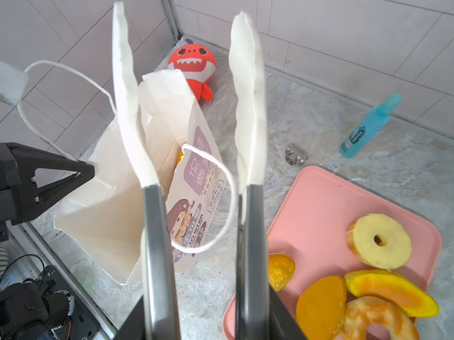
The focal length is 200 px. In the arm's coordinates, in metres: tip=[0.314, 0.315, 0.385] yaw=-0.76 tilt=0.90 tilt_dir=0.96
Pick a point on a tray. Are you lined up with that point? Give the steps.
Tray: at (325, 203)
Spot straight below the gripper: (239, 275)
Error right in the image ≈ 0.191 m
Error up in the image ≈ 0.131 m
Image right, in the arm's axes = (cos(yaw), sin(yaw)) = (cos(-0.76), sin(-0.76)) = (0.725, -0.689)
Image up, in the arm's axes = (-sin(yaw), cos(yaw)) = (0.689, 0.725)
Move = error right × image right + error up × image up = 0.191 × (0.725, -0.689) + 0.131 × (0.689, 0.725) = (0.229, -0.037) m
Target = tip + move = (0.314, 0.315) + (0.229, -0.037) = (0.543, 0.278) m
Length of the move = √(0.229² + (-0.037)²) = 0.232 m
Lined up (within 0.02 m)? 0.232 ≥ 0.02, so no
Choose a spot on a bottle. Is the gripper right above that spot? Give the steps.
Bottle: at (375, 121)
Spot straight below the gripper: (239, 275)
Error right in the image ≈ 0.256 m
Error up in the image ≈ 0.229 m
Image right, in the arm's axes = (cos(yaw), sin(yaw)) = (cos(-0.76), sin(-0.76)) = (0.725, -0.689)
Image up, in the arm's axes = (-sin(yaw), cos(yaw)) = (0.689, 0.725)
Move = error right × image right + error up × image up = 0.256 × (0.725, -0.689) + 0.229 × (0.689, 0.725) = (0.343, -0.010) m
Target = tip + move = (0.314, 0.315) + (0.343, -0.010) = (0.657, 0.305) m
Length of the move = √(0.343² + (-0.010)²) = 0.343 m
Lined up (within 0.02 m)? 0.343 ≥ 0.02, so no
